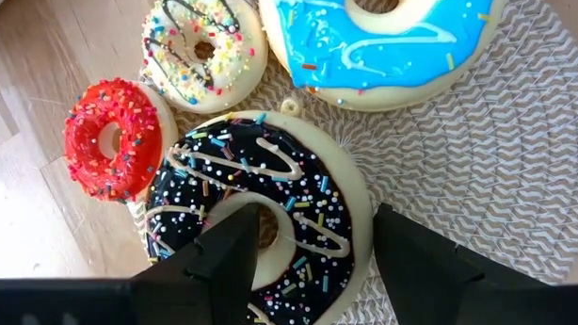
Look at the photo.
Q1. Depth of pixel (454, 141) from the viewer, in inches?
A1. 4.8 in

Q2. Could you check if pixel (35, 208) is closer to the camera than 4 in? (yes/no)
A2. no

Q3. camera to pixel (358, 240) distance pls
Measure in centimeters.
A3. 8.9 cm

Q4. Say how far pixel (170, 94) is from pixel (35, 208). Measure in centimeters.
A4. 10.1 cm

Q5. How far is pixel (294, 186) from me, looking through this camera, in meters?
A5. 0.087 m

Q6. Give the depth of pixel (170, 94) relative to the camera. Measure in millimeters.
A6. 111 mm

